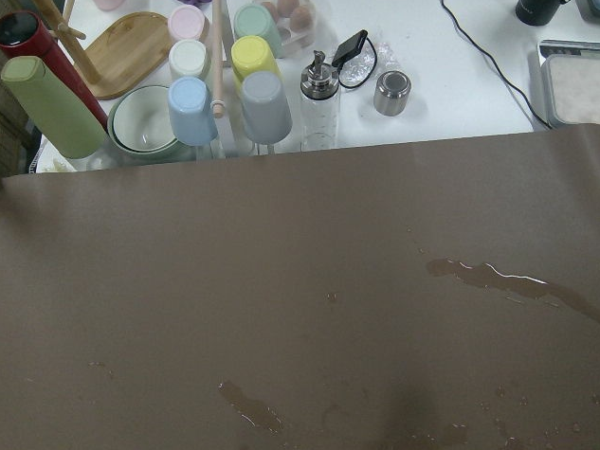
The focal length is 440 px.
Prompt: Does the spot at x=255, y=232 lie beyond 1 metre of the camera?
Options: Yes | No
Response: No

